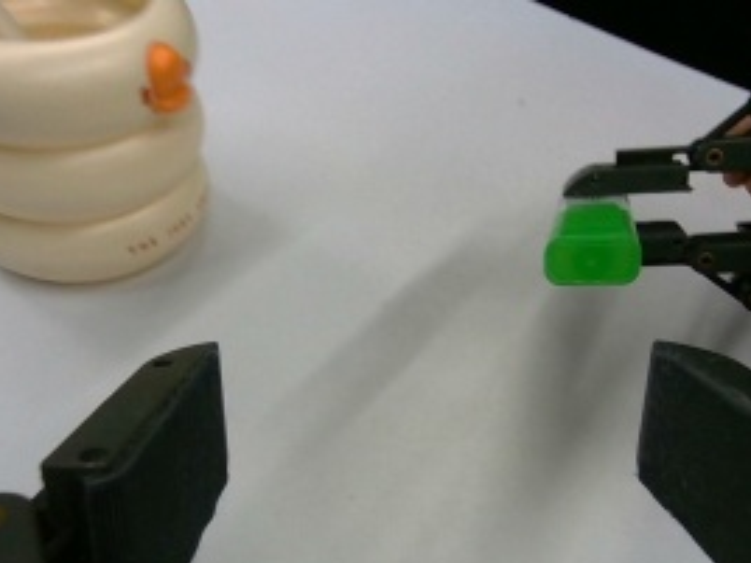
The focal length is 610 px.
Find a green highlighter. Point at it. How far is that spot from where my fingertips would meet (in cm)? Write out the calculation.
Where the fingertips would meet: pixel (438, 376), depth ≈ 11.4 cm
Green highlighter: pixel (595, 250), depth ≈ 17.0 cm
Forward = object depth - fingertip depth = 17.0 - 11.4 = 5.6 cm
Right of the fingertips ≈ 4.9 cm
Down from the fingertips ≈ -3.2 cm
Distance = sqrt(forward^2 + right^2 + down^2) = sqrt(5.6^2 + 4.9^2 + (-3.2)^2) = 8.1 cm
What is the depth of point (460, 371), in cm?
25.4
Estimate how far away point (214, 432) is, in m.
0.095
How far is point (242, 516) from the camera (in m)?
0.202
